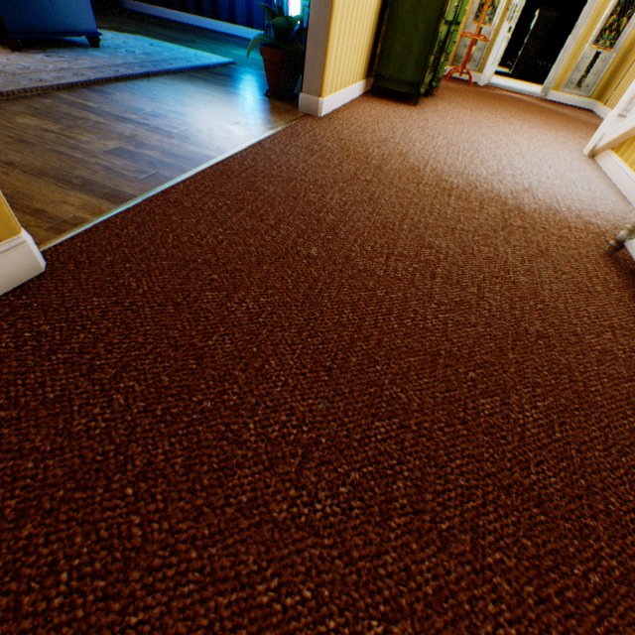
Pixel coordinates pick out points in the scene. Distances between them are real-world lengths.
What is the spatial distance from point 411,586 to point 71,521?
2.55ft

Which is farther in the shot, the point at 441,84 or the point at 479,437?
the point at 441,84

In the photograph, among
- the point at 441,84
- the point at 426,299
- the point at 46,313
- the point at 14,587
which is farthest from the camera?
the point at 441,84

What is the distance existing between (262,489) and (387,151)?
2.92 meters

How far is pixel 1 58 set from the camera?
117 inches

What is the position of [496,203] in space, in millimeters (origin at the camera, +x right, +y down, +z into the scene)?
(1339, -849, 2373)

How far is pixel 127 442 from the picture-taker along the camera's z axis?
84 centimetres

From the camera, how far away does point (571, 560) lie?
803mm

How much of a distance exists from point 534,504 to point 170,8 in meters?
10.2

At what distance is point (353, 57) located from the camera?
11.9ft

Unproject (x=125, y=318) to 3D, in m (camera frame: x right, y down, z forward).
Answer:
(-0.68, 0.01, 1.13)

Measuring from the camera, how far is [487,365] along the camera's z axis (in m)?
1.22

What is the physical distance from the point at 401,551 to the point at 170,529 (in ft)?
1.79

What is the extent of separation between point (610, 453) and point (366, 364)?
832mm

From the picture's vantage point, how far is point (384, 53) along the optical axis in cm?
411

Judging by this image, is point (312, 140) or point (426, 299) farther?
point (312, 140)

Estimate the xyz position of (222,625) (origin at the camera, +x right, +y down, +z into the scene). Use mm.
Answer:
(-189, 614, 633)

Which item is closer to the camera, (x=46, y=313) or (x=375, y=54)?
(x=46, y=313)

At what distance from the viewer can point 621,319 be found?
157 centimetres

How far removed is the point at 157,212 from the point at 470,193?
2.19 meters

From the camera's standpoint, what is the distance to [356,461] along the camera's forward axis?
90 centimetres

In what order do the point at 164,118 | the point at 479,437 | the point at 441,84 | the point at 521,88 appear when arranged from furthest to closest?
1. the point at 521,88
2. the point at 441,84
3. the point at 164,118
4. the point at 479,437

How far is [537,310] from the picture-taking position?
4.99 feet
